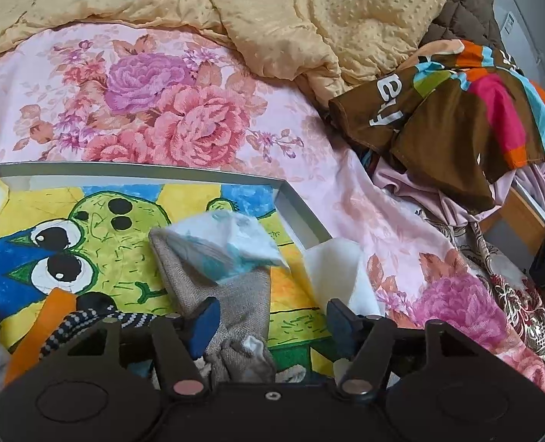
[request] If I'm looking through this camera, how far away is the yellow quilt near (270, 18)? No need to be exact. Answer in a sentence.
[reply] The estimated depth of the yellow quilt near (270, 18) from the camera is 44 cm.
[request] Given point (379, 277) and the grey-rimmed tray near (135, 169), return the one closer to the camera. Answer in a sentence.
[reply] Looking at point (379, 277) and the grey-rimmed tray near (135, 169), what sits nearer the lens is the grey-rimmed tray near (135, 169).
[request] Report the depth value at the brown multicoloured garment near (453, 106). No need to be exact. Answer in a sentence.
[reply] From the viewpoint of this photo, the brown multicoloured garment near (453, 106) is 38 cm away.
[request] From this vantage point, how far off is point (191, 28)? No need to be exact. Answer in a sentence.
[reply] The range from the camera to point (191, 28) is 41 cm.
[request] If you measured straight from the brown multicoloured garment near (453, 106) to the white-and-blue crumpled cloth near (227, 240) with a ruler, what would you get? No need to be exact. Answer in a sentence.
[reply] The straight-line distance between the brown multicoloured garment near (453, 106) and the white-and-blue crumpled cloth near (227, 240) is 44 cm.
[request] What depth does the camera see the white-and-blue crumpled cloth near (227, 240) at? No need to be exact. Answer in a sentence.
[reply] The white-and-blue crumpled cloth near (227, 240) has a depth from the camera of 20 cm.
[request] Tell me the distance between the camera and the grey cloth near (239, 297). No need to be exact. Answer in a sentence.
[reply] The depth of the grey cloth near (239, 297) is 19 cm.
